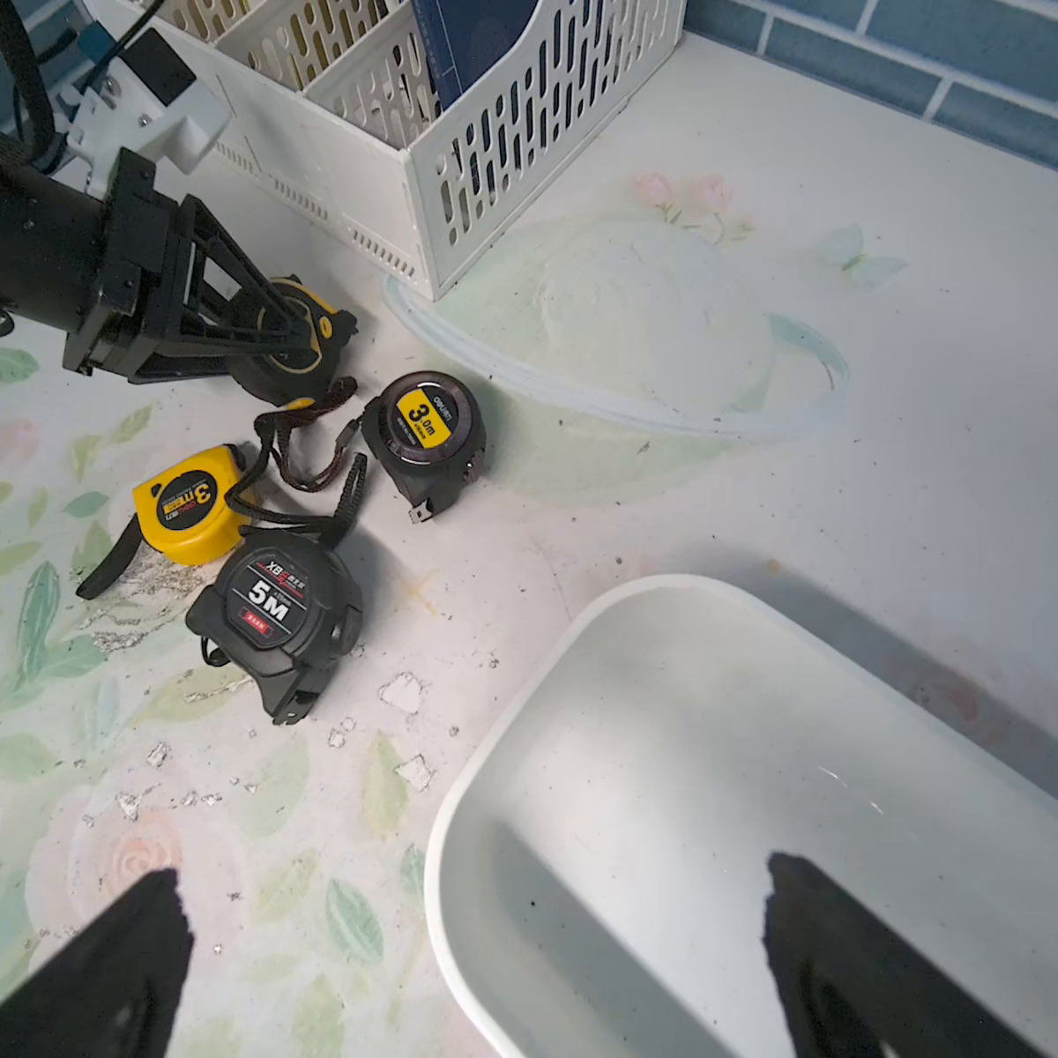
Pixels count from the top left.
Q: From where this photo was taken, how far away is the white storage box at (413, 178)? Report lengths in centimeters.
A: 30.7
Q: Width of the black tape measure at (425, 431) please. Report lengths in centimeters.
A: 5.6
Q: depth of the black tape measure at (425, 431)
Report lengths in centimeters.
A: 30.1
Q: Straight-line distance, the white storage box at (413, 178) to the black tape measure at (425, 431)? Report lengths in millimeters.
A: 123
